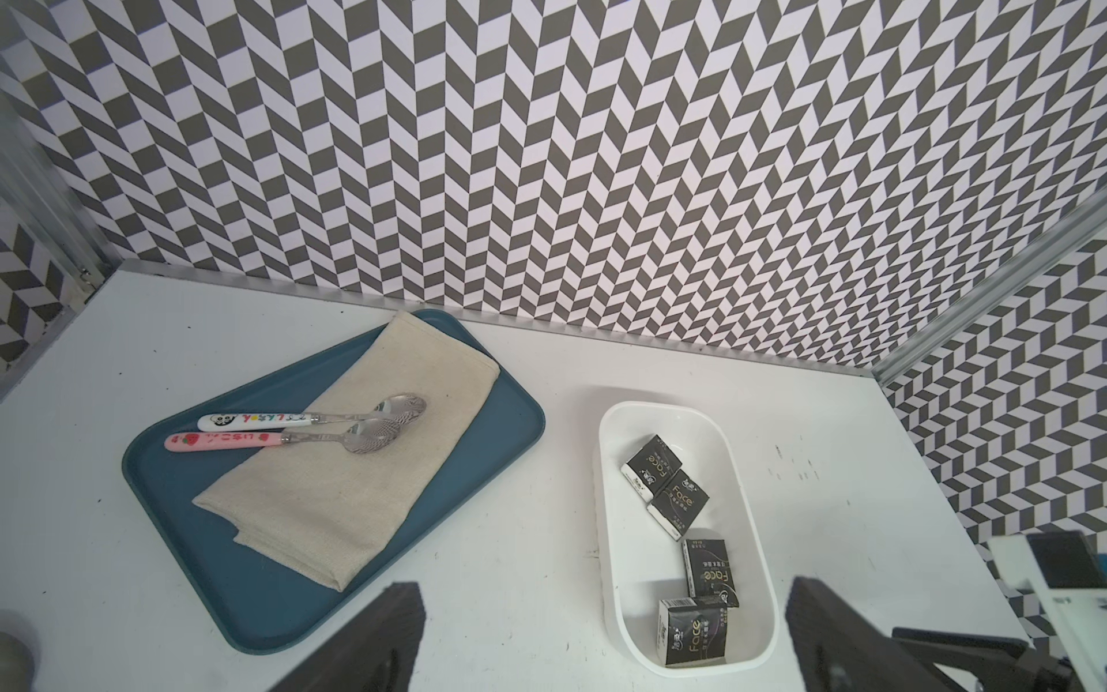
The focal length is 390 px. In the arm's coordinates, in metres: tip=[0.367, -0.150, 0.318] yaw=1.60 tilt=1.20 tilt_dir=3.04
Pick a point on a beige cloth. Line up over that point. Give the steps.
Beige cloth: at (317, 503)
Where the gripper would land: (456, 671)
Gap right in the image ~ -0.146 m
Gap up in the image ~ 0.111 m
Image right, in the arm's axes = (cos(yaw), sin(yaw)) = (cos(1.60), sin(1.60)) = (-0.029, 1.000)
Image up, in the arm's axes = (-sin(yaw), cos(yaw)) = (-1.000, -0.029)
Move = gap right * image right + gap up * image up = -0.146 * (-0.029, 1.000) + 0.111 * (-1.000, -0.029) = (-0.107, -0.149) m
Goal = tip + move = (0.367, -0.150) + (-0.107, -0.149) = (0.260, -0.299) m
Length of the move = sqrt((-0.107)**2 + (-0.149)**2) = 0.183 m
Already lined up (within 0.02 m)? 0.183 >= 0.02, so no
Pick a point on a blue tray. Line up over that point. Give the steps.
Blue tray: at (263, 601)
Where the gripper would land: (456, 671)
Gap right in the image ~ -0.160 m
Gap up in the image ~ 0.040 m
Image right, in the arm's axes = (cos(yaw), sin(yaw)) = (cos(1.60), sin(1.60)) = (-0.029, 1.000)
Image up, in the arm's axes = (-sin(yaw), cos(yaw)) = (-1.000, -0.029)
Move = gap right * image right + gap up * image up = -0.160 * (-0.029, 1.000) + 0.040 * (-1.000, -0.029) = (-0.035, -0.161) m
Goal = tip + move = (0.367, -0.150) + (-0.035, -0.161) = (0.332, -0.311) m
Length of the move = sqrt((-0.035)**2 + (-0.161)**2) = 0.165 m
Already lined up (within 0.02 m)? 0.165 >= 0.02, so no
